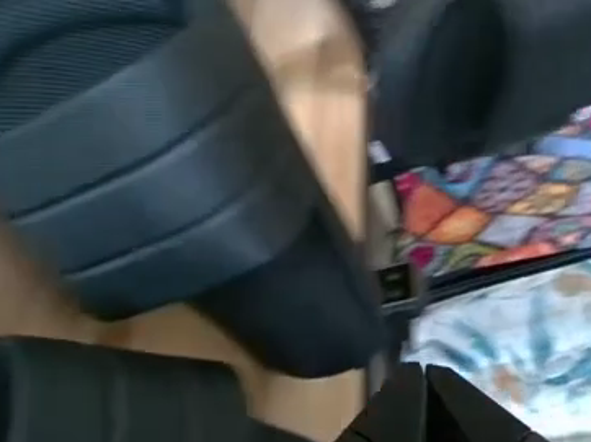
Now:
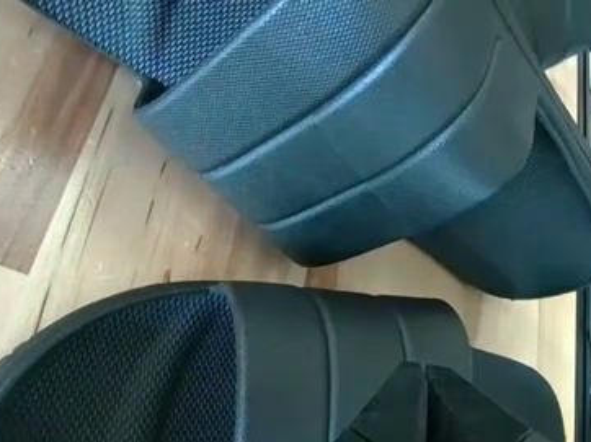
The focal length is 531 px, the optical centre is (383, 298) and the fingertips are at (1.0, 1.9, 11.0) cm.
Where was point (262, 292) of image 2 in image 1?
[48, 345]
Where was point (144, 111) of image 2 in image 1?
out of view
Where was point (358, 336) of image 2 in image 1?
[145, 385]
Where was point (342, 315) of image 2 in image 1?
[131, 369]
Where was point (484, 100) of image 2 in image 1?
[272, 185]
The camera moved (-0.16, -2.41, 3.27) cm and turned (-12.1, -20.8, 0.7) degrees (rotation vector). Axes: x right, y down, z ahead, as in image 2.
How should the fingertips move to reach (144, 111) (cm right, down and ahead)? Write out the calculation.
Same point in image 1: out of view, so can't triangulate
Estimated depth ≈ 14.1 cm
Right of the camera = (x − centre x) × depth / focal length = (144 − 383) × 14.1 / 531 = -6.3 cm
Down from the camera = (y − centre y) × depth / focal length = (111 − 298) × 14.1 / 531 = -5.0 cm
Offset = (right, down, depth) − fingertips = (-6.3, -5.0, 14.1) − (1.0, 1.9, 11.0) = (-7.3, -6.9, 3.1) cm
Between the fingers? no
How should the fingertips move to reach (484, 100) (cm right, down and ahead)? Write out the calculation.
Same point in image 1: (272, 185)
Lens distortion: small
With the camera's turn undone = (272, 185) rotated by (12.1, 20.8, -0.7) degrees = (465, 61)
Parallax in y = 61 − 100 = -39 px
Pixels from centre = 61 − 298 = -237 px
Depth = (focal length × move down − pixels from centre × move ahead) / parallax = (531 × (-2.41) − (-237) × 3.27) / (-39) = (-1279.71 − (-774.99)) / (-39) = -504.72 / (-39) = 12.9 cm
Right of the camera = (x − centre x) × depth / focal length = (484 − 383) × 12.9 / 531 = 2.5 cm
Down from the camera = (y − centre y) × depth / focal length = (100 − 298) × 12.9 / 531 = -4.8 cm
Offset = (right, down, depth) − fingertips = (2.5, -4.8, 12.9) − (1.0, 1.9, 11.0) = (1.5, -6.7, 1.9) cm
Between the fingers? no
